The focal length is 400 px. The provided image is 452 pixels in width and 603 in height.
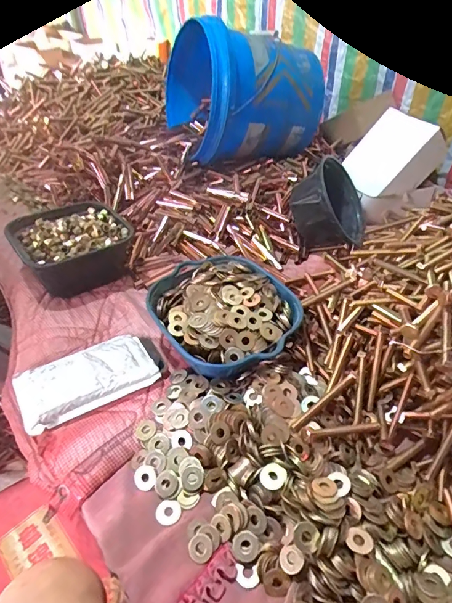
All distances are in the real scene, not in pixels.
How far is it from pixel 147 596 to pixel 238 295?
0.345 metres

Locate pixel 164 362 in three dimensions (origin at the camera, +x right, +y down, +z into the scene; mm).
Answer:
(-84, 83, 538)

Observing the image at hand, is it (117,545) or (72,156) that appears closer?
(117,545)

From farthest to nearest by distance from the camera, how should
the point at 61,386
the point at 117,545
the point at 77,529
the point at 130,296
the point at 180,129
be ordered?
1. the point at 180,129
2. the point at 77,529
3. the point at 130,296
4. the point at 61,386
5. the point at 117,545

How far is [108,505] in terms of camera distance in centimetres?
41.9

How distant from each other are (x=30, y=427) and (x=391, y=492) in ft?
1.329

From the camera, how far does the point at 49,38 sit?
203.6 centimetres

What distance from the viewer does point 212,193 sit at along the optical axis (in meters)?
0.778

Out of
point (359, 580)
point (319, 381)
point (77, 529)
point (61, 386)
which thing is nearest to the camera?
point (359, 580)

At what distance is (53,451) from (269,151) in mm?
705

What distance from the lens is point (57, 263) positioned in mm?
592

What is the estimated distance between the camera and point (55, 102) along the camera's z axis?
112.9 centimetres

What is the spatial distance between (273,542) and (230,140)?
690 mm

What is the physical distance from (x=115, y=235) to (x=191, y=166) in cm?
28.5

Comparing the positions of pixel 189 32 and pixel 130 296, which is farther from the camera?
pixel 189 32

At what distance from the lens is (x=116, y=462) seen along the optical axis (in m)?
0.449

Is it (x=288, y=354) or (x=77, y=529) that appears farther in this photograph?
(x=77, y=529)

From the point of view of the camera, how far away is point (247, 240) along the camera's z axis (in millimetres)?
756

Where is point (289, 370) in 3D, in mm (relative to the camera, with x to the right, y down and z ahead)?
(84, 90, 523)

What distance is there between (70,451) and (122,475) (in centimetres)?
6.4

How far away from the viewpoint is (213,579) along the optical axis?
366 mm

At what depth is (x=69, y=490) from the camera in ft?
1.396

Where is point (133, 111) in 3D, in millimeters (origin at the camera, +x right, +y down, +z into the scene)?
(-238, -490, 1027)
